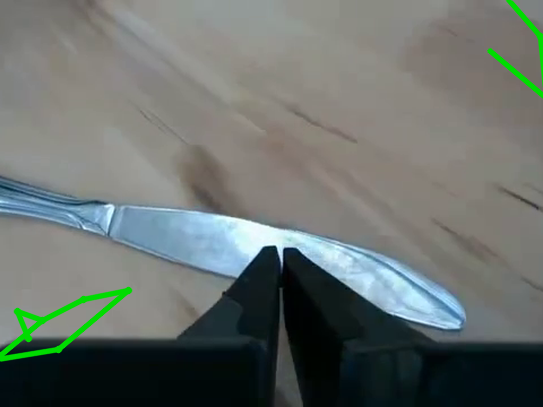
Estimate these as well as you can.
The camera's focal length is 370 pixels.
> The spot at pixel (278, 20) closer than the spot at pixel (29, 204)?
no
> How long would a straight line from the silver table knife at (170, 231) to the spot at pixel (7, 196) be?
Best guess: 6.1 centimetres.
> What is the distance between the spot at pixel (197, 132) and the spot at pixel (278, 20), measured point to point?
It comes to 5.8 centimetres.
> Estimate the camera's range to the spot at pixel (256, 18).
Estimated at 14.6 centimetres.
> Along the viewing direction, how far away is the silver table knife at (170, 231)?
Estimated at 11.2 centimetres.
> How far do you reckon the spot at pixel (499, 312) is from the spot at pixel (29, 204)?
That's roughly 14.4 centimetres.
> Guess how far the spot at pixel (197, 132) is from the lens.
It's 12.8 centimetres away.
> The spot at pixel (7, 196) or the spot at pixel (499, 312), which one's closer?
That's the spot at pixel (499, 312).
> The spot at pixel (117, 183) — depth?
Looks like 12.0 centimetres.
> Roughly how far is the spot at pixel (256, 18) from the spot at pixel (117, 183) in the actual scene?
Around 8.6 centimetres, point to point.
